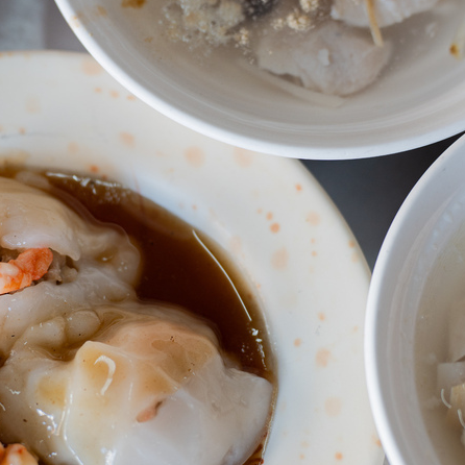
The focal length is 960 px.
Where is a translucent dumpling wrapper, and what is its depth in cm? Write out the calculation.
Position in the image: (132, 409)
Edge pixels: (2, 368), (257, 447)
Span in the image = sqrt((257 - 2)**2 + (447 - 368)**2) = 267 px
Actual span ~ 6.7 cm
Depth = focal length * actual span / span in the image = 960 * 6.7 / 267 = 24.1 cm
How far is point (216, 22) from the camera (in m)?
0.261
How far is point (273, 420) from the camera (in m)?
0.253
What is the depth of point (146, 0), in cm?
25.8
